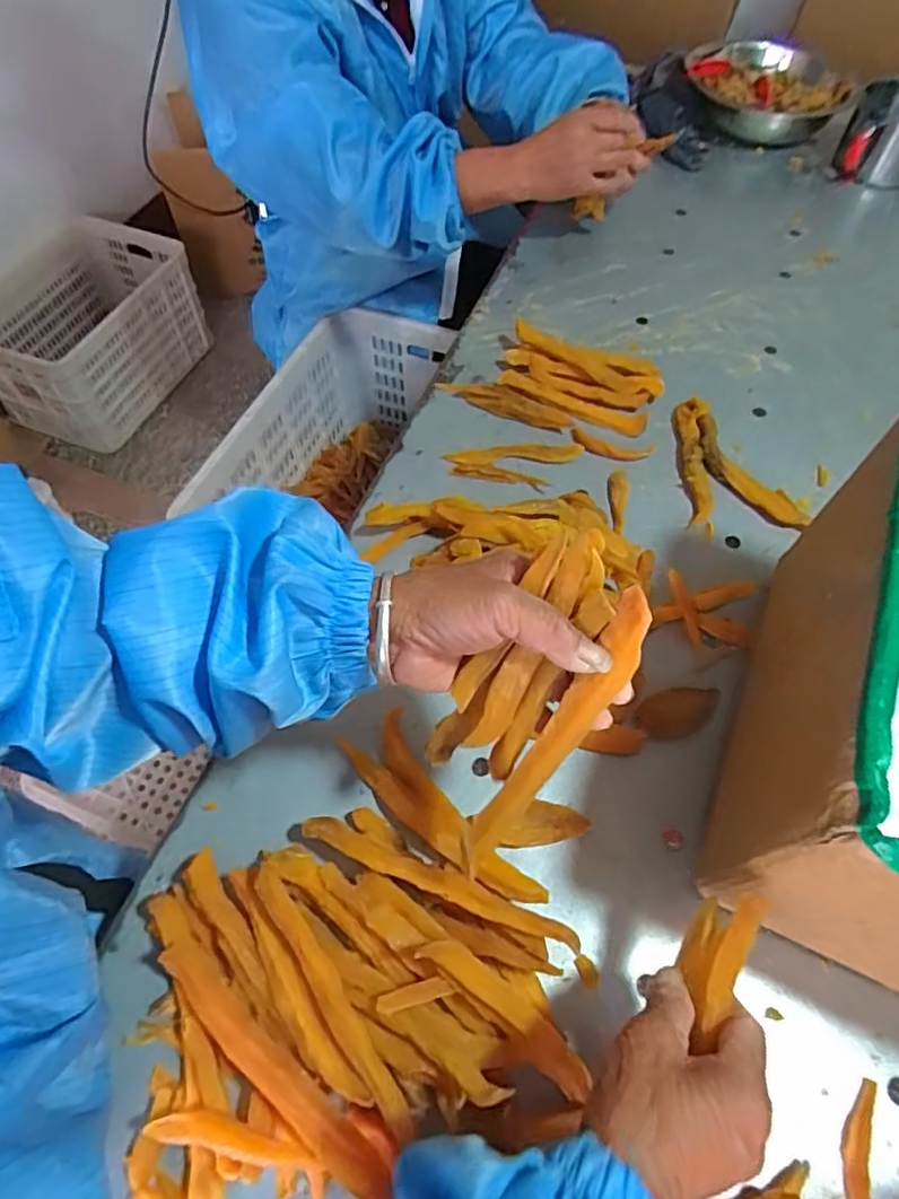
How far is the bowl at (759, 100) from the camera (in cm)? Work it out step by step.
Opposite edges: (692, 86), (855, 86)
Actual size ≈ 25.3 cm
Apparent size = 855 - 692 = 163 px
Focal length ≈ 640 px
Distance from the camera = focal length * actual size / apparent size = 640 * 25.3 / 163 = 99.3 cm
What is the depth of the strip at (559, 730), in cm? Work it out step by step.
Opposite edges: (648, 603), (469, 871)
Actual size ≈ 17.6 cm
Apparent size = sqrt((648 - 469)^2 + (871 - 603)^2) = 322 px
Distance from the camera = focal length * actual size / apparent size = 640 * 17.6 / 322 = 35.0 cm
